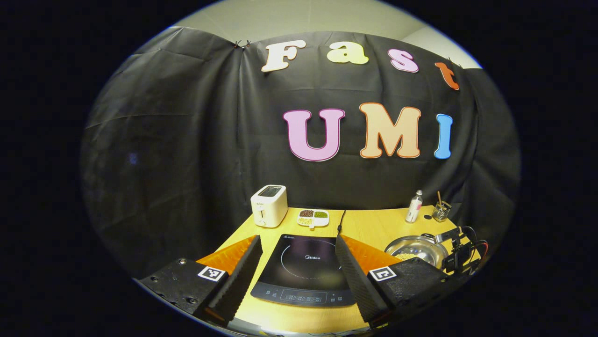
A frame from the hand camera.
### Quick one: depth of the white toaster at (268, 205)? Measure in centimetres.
Approx. 59.4 cm

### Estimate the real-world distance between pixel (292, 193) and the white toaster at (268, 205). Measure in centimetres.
Approx. 23.4 cm

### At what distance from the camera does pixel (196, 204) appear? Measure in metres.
Approx. 0.564 m

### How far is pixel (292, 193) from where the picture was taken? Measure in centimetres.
Approx. 80.8 cm

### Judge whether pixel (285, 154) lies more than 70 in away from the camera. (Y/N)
N

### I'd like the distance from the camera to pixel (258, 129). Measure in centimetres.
Approx. 76.0 cm

